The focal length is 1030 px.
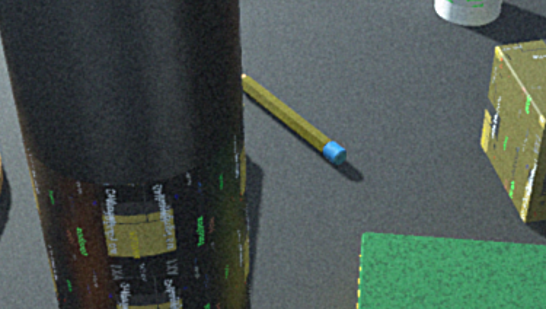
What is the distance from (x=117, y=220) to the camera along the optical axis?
38.6 centimetres

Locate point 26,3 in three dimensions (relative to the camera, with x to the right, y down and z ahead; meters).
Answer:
(-0.079, -0.048, 0.329)

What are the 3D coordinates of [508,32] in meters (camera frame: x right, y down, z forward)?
(0.161, -0.083, 0.707)

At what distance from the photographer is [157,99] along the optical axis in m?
0.35

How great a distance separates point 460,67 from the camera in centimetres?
67.9

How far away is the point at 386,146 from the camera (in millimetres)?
622

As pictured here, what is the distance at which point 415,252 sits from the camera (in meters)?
0.50

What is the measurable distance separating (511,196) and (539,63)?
7.7 cm

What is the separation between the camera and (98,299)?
420mm

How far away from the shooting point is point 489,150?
608 mm

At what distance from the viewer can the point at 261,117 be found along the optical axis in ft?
2.11
